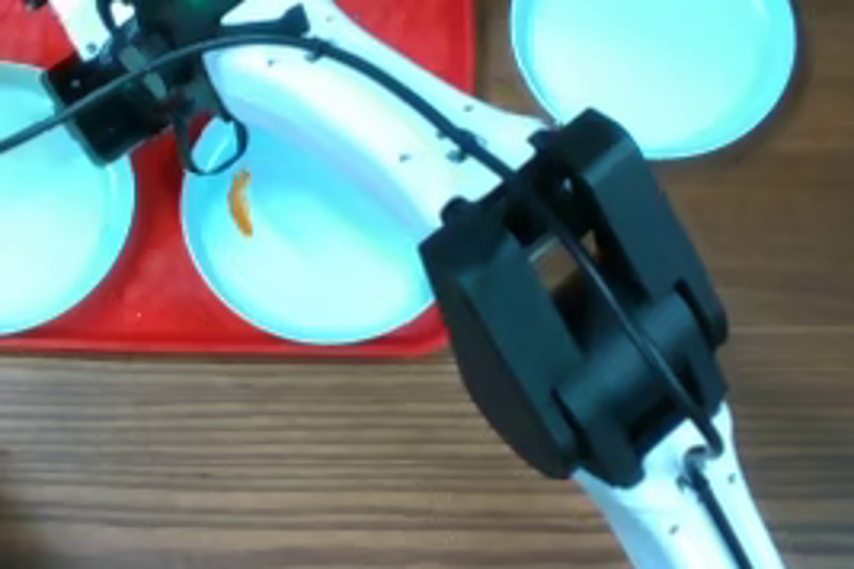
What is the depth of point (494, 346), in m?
0.55
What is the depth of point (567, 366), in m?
0.56
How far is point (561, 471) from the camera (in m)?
0.58
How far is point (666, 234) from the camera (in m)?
0.56
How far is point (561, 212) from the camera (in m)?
0.59
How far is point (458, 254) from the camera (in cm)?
53.7
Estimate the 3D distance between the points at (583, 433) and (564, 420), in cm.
1.5
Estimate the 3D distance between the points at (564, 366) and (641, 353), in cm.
3.6
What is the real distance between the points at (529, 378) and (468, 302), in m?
0.04
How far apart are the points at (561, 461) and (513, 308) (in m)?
0.07
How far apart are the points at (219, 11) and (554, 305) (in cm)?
22.3
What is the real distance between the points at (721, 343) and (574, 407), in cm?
7.4
